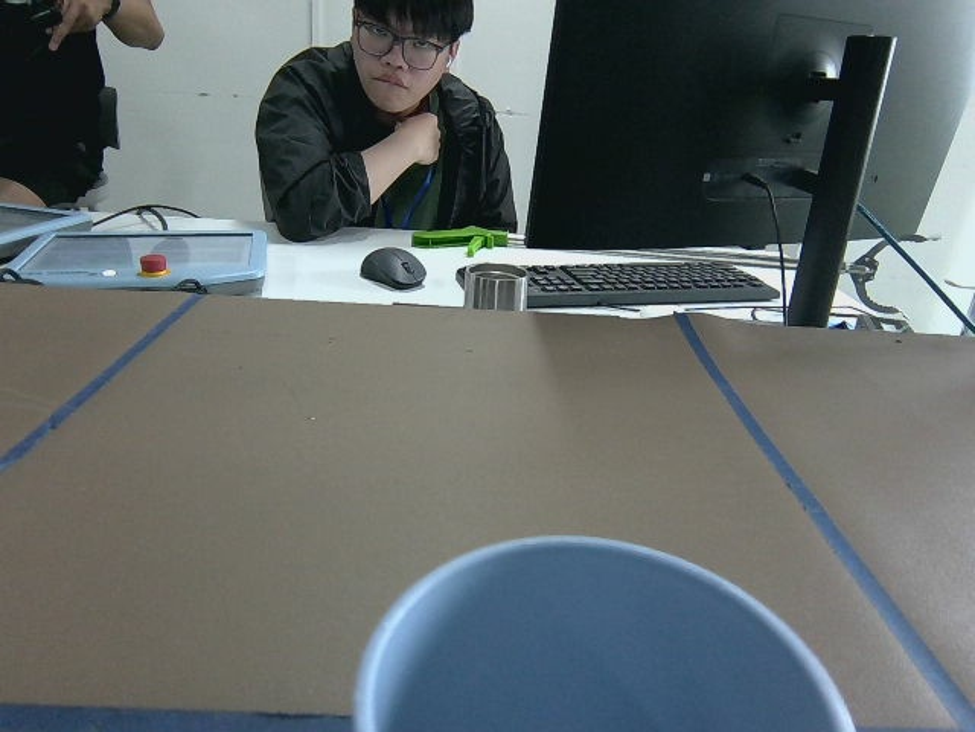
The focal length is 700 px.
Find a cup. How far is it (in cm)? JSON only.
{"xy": [492, 285], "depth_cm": 61.6}
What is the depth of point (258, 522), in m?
0.317
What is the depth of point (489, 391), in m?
0.456
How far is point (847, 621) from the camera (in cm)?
28.3
